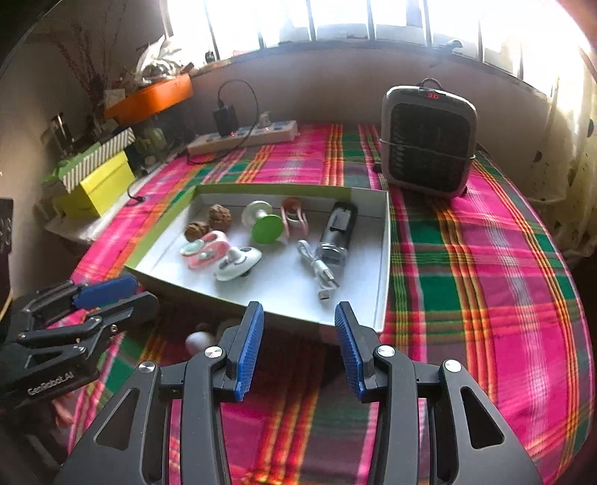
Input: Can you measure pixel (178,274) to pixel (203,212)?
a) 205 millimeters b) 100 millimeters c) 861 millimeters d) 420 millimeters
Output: b)
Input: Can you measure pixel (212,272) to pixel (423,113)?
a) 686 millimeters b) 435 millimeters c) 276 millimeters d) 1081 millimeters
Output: c)
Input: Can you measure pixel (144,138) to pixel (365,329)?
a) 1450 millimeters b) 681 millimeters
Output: b)
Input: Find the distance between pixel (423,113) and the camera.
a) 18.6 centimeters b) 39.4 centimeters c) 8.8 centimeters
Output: a)
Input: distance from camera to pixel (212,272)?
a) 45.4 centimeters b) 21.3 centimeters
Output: b)
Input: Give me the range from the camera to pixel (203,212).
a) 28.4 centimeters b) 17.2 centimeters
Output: a)
